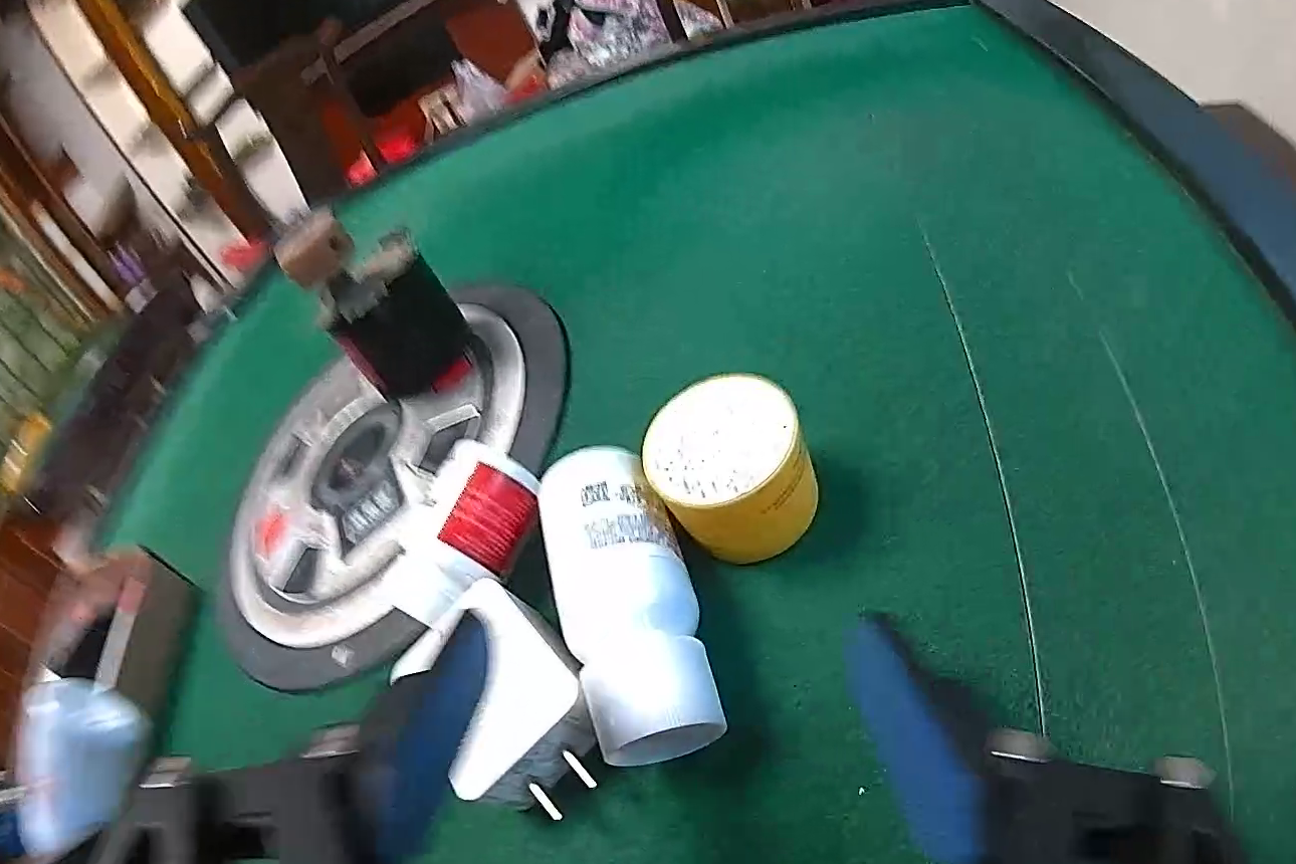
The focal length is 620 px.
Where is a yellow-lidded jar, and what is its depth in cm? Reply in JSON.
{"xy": [732, 480], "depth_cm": 15.0}
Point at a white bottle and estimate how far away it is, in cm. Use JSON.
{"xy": [637, 595], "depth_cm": 14.4}
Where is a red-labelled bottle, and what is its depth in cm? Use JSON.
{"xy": [485, 510], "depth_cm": 17.9}
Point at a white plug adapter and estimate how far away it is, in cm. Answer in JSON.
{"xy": [509, 706], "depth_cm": 14.5}
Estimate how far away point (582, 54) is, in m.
1.506
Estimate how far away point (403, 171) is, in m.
0.570
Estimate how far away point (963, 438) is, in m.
0.169
